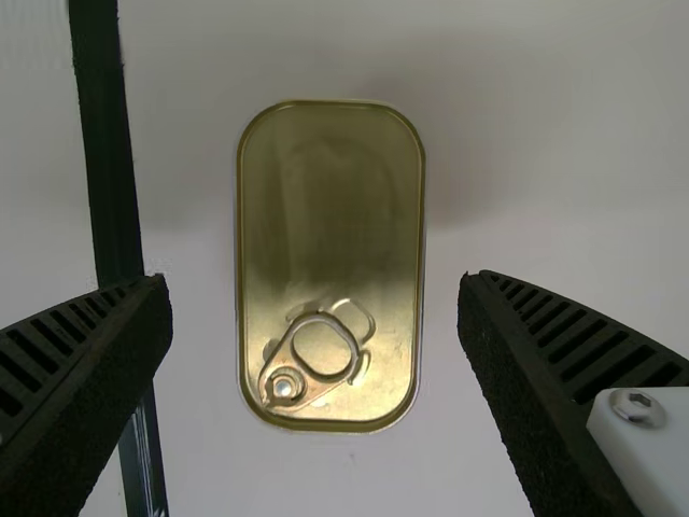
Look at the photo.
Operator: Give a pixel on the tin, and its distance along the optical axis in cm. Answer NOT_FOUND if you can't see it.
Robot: (329, 215), 12 centimeters
